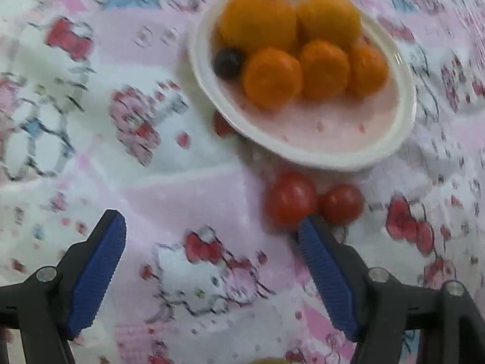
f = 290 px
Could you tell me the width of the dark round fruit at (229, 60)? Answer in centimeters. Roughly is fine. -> Close to 2 cm.
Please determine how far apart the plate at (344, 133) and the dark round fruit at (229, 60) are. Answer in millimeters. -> It comes to 105 mm.
